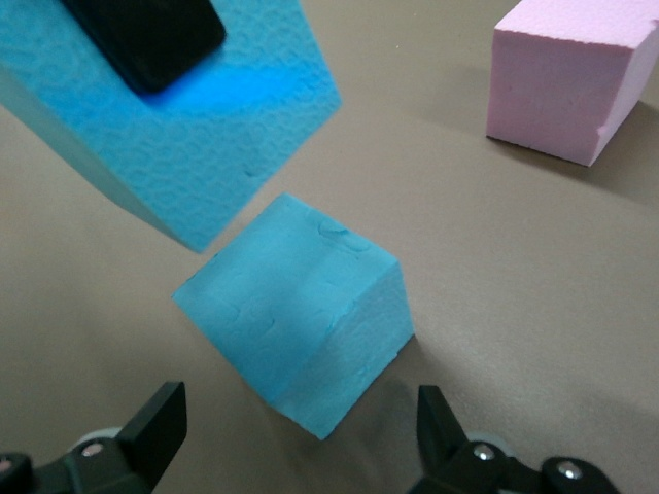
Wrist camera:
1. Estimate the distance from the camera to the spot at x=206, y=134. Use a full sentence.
In this image, the depth of the spot at x=206, y=134 is roughly 10.7 cm.
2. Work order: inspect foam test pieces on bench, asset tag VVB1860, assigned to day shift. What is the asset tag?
The asset tag is VVB1860.
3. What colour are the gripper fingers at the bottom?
The gripper fingers are black.
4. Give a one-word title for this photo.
Blocks
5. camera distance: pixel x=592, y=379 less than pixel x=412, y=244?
yes
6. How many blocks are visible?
There are three blocks in view.
